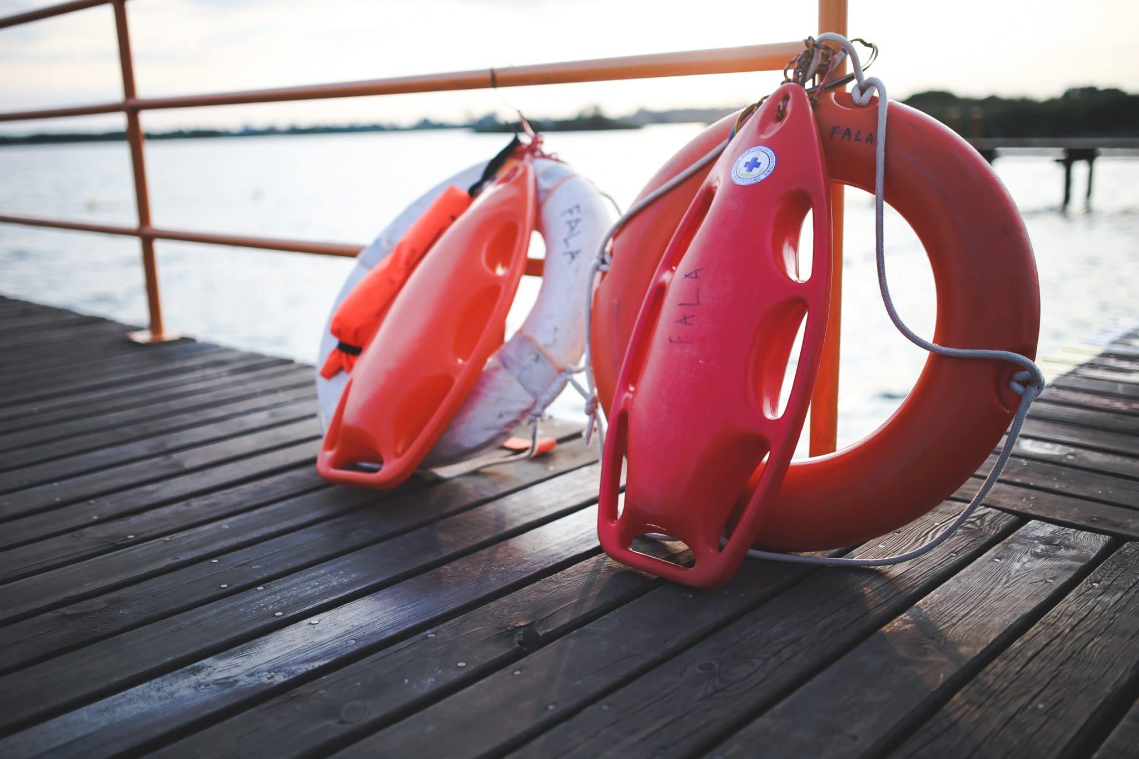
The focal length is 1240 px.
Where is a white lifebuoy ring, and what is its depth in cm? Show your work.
Pixel: (540, 329)
Edges: (424, 463), (588, 181)
Size in the image = sqrt((588 - 424)^2 + (463 - 181)^2) = 326 px
True size ≈ 62.5 cm
Depth = focal length * true size / size in the image = 1240 * 62.5 / 326 = 237.7 cm
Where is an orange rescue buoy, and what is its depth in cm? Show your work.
Pixel: (433, 339)
Edges: (348, 482), (531, 157)
Size in the image = sqrt((531 - 348)^2 + (482 - 157)^2) = 373 px
True size ≈ 71.6 cm
Depth = focal length * true size / size in the image = 1240 * 71.6 / 373 = 238.0 cm
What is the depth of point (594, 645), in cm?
177.7
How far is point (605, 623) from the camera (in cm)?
183.2
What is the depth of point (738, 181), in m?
1.978
